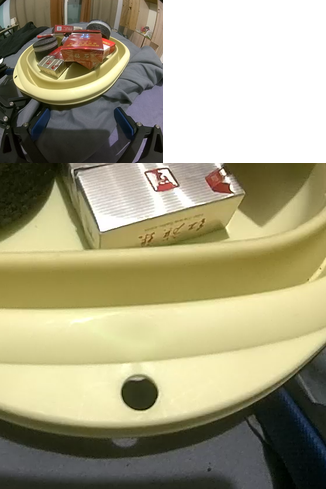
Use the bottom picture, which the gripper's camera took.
Can you estimate how far the spot at (10, 482) is from the silver-ended pack at (150, 187)? Use a full sentence.
The silver-ended pack at (150, 187) and the spot at (10, 482) are 0.106 meters apart.
The silver-ended pack at (150, 187) vs the spot at (30, 419), which is nearer the lens? Use a full sentence.
Comparing how far the silver-ended pack at (150, 187) and the spot at (30, 419) are from the camera, the nearer is the spot at (30, 419).
Please report the distance between the lens and the pale yellow basin at (102, 322). Use a full sentence.
The pale yellow basin at (102, 322) lies at roughly 0.075 meters from the camera.
Compute the depth of the spot at (30, 288) in camera coordinates. Use a full sentence.
The depth of the spot at (30, 288) is 0.104 meters.
Which is further into the scene, the spot at (134, 387) or the spot at (82, 187)? Use a full sentence.
Measured from the camera, the farther of the spot at (134, 387) and the spot at (82, 187) is the spot at (82, 187).
Tell me which of the spot at (138, 202) and the spot at (10, 482) sits nearer to the lens. Use a full sentence.
Measured from the camera, the closer of the spot at (138, 202) and the spot at (10, 482) is the spot at (10, 482).
From this vantage point, how far off is the spot at (30, 273)? Use a full sentence.
The z-distance from the camera to the spot at (30, 273) is 0.101 meters.
Measure the pale yellow basin at (102, 322) to the spot at (138, 202), straight line. Use a full sentence.
Going straight from the pale yellow basin at (102, 322) to the spot at (138, 202) covers 0.059 meters.
